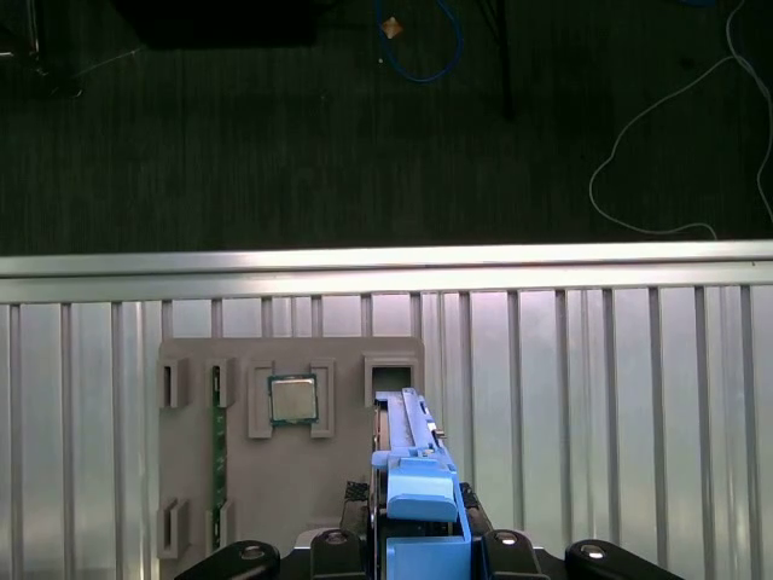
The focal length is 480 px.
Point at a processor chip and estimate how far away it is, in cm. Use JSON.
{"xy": [291, 392], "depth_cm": 35.9}
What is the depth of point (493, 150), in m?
1.214
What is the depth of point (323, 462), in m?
0.370
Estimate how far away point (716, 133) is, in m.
1.252
